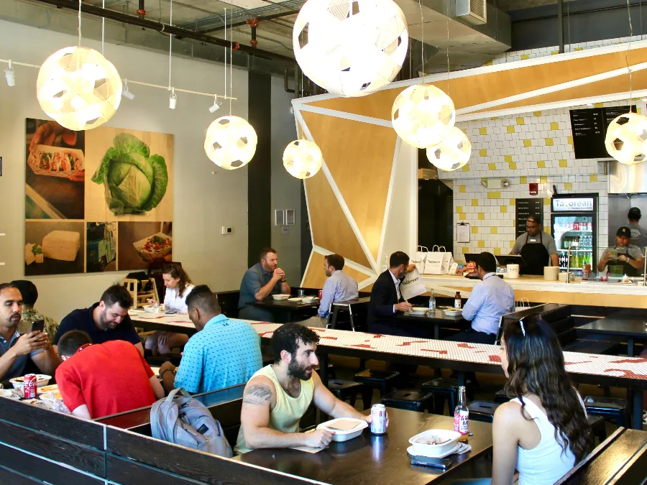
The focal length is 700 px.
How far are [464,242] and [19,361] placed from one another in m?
8.72

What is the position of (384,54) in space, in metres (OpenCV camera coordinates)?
(0.26, -0.80, 3.00)

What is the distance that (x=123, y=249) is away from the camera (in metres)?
10.5

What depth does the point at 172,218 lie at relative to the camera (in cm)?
1115

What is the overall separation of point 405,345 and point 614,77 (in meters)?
4.59

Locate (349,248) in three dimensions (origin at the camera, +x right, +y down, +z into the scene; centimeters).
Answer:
(39, 9, 1030)

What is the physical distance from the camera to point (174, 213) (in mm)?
11184

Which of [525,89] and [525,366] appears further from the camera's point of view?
[525,89]

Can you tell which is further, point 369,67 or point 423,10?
point 423,10

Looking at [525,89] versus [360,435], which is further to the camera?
[525,89]

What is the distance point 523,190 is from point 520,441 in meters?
9.11

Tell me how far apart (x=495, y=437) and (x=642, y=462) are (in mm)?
616

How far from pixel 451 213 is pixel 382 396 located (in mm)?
7541

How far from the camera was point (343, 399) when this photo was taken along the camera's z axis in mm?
5049

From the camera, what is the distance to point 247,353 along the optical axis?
3870mm

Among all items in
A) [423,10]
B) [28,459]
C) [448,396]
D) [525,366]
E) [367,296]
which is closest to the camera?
[525,366]

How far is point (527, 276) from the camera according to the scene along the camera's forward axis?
361 inches

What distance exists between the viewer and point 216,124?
6160 mm

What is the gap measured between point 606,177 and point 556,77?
2.70 metres

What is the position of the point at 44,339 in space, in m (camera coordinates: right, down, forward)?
(-1.55, 0.54, 3.95)

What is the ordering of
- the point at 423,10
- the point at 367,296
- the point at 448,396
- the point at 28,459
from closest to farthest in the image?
the point at 28,459
the point at 448,396
the point at 423,10
the point at 367,296

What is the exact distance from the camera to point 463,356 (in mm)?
4838

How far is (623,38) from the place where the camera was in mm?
9438
